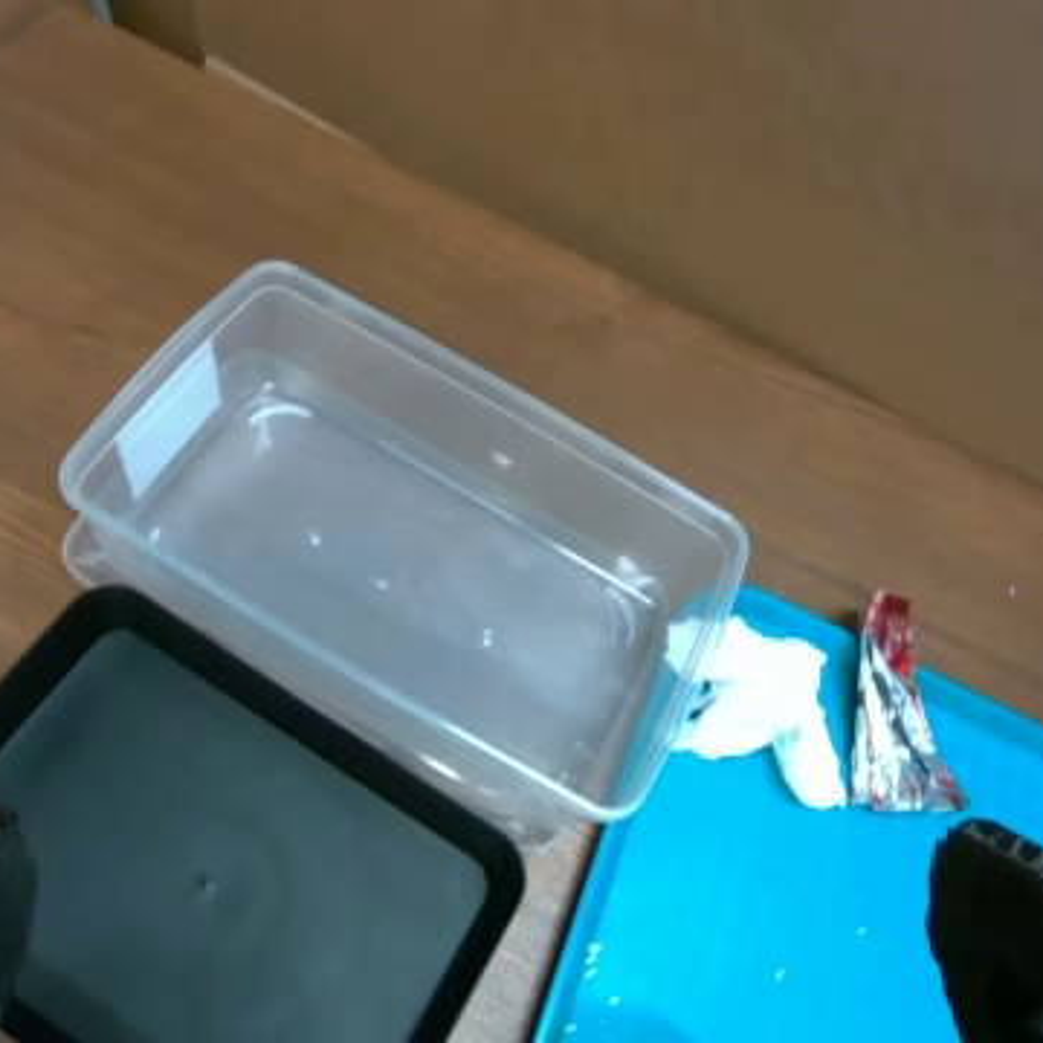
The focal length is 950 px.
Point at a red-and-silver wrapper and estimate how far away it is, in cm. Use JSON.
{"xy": [905, 780], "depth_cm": 55.7}
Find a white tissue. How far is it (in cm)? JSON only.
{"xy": [757, 670], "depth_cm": 55.6}
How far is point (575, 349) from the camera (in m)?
0.676
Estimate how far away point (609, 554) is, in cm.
57.8
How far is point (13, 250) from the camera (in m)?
0.610
